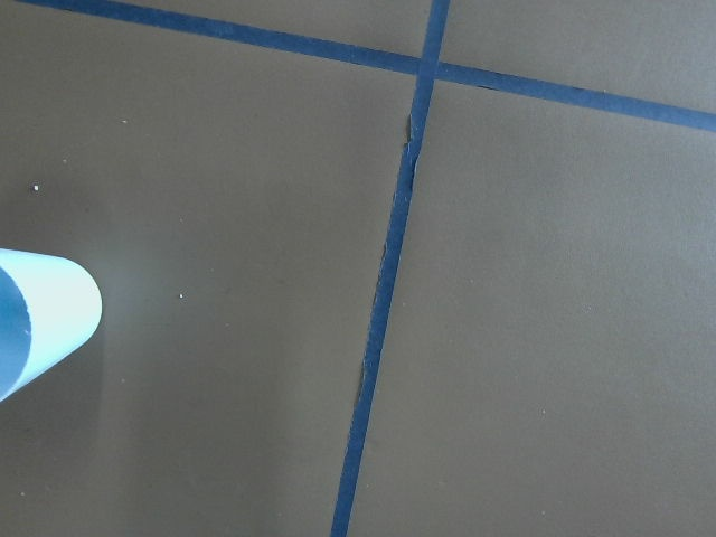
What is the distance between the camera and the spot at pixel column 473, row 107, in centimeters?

30.3 cm

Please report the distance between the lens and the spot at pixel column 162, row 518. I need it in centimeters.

32.0 cm

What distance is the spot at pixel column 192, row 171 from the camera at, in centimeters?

30.5 cm

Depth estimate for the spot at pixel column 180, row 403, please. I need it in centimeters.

31.5 cm

